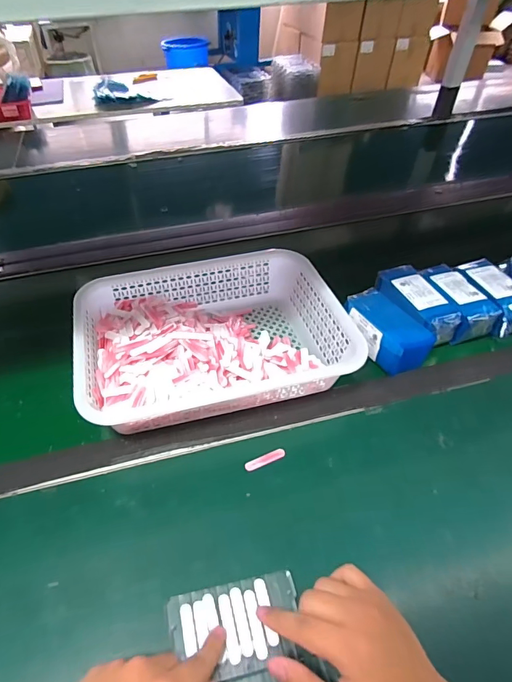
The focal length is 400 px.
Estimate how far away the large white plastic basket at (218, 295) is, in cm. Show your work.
Opposite edges: (73, 400), (364, 337)
True span ≈ 42.9 cm
Apparent span = √((364 - 73)² + (400 - 337)²) = 298 px
Distance from the camera = focal length · true span / apparent span = 400 · 42.9 / 298 = 57.6 cm
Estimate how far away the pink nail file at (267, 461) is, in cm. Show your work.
Opposite edges: (244, 469), (285, 451)
True span ≈ 5.3 cm
Apparent span = √((285 - 244)² + (469 - 451)²) = 45 px
Distance from the camera = focal length · true span / apparent span = 400 · 5.3 / 45 = 47.1 cm
